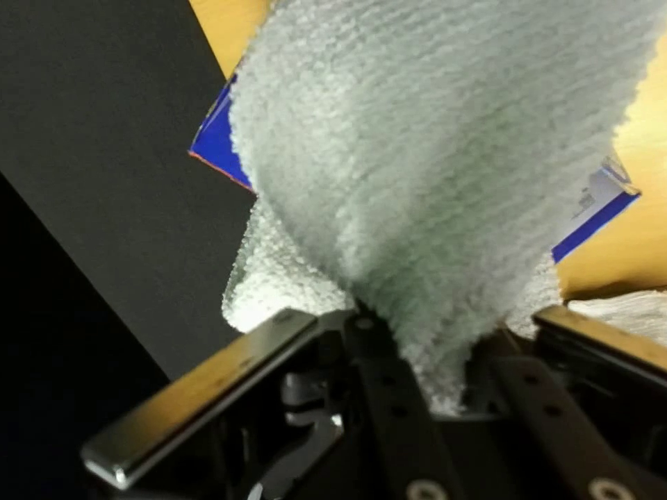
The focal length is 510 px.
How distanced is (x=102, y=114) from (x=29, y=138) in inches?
12.92

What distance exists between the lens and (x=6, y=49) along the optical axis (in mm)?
1499

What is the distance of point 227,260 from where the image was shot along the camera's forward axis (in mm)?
1899

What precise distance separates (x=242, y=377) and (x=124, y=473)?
3.1 cm

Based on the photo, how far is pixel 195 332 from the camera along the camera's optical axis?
2.247m

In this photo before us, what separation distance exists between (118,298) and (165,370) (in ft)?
1.613

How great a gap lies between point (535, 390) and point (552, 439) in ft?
0.045

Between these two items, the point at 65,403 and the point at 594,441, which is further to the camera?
the point at 65,403

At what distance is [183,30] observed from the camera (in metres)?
1.400

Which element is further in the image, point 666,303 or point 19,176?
point 19,176

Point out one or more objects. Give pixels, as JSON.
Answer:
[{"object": "towel", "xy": [433, 153]}]

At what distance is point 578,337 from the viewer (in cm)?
12.4

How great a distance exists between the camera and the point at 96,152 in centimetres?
168.6

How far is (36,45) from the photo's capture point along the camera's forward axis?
1.476 m

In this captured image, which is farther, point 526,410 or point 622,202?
point 622,202

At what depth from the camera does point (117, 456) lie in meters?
0.081

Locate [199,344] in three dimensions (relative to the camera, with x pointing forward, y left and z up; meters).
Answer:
(2.302, 0.612, -0.434)

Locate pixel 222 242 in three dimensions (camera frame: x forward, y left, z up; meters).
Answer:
(1.847, 0.406, 0.029)
